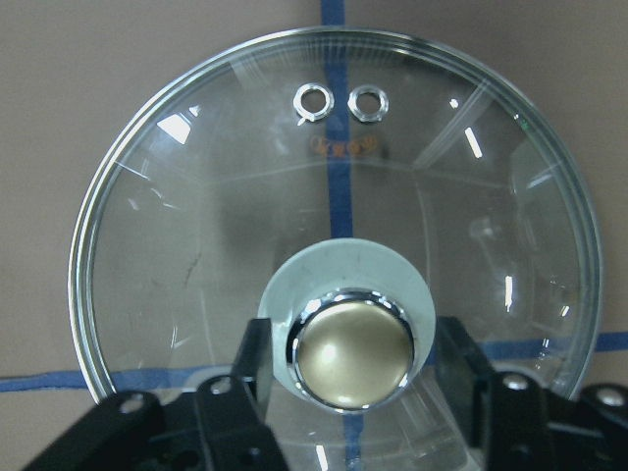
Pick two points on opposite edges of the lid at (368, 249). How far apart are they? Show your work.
Real size ≈ 24.2 cm
Edge pixels: (72, 249), (599, 249)
Size in pixels = 599 - 72 = 527 px
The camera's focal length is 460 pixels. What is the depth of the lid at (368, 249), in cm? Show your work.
Distance = focal length · real size / size in pixels = 460 · 24.2 / 527 = 21.1 cm
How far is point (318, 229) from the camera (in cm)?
21.0
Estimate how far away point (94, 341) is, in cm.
21.1
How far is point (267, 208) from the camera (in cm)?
20.7
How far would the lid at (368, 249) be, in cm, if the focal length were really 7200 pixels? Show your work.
Distance = focal length · real size / size in pixels = 7200 · 24.2 / 527 = 330.6 cm
